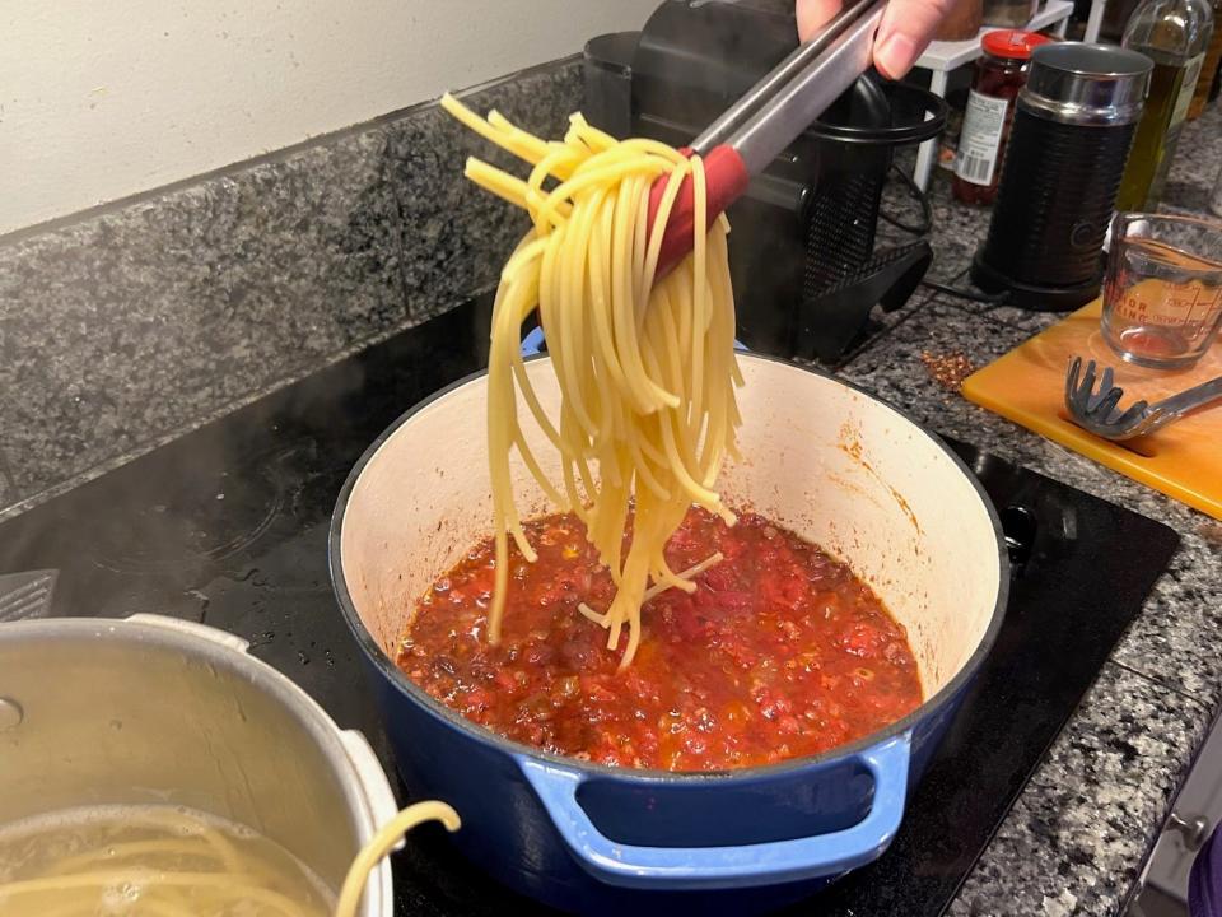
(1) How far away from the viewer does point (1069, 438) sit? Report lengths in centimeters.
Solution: 95.5 centimeters
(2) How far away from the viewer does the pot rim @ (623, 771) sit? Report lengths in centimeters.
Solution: 62.6 centimeters
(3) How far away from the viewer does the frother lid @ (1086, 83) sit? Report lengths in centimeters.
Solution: 100.4 centimeters
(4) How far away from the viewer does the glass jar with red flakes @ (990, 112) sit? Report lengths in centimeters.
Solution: 115.0 centimeters
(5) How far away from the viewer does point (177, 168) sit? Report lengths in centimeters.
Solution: 87.5 centimeters
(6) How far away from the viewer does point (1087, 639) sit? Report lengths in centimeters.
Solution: 81.9 centimeters
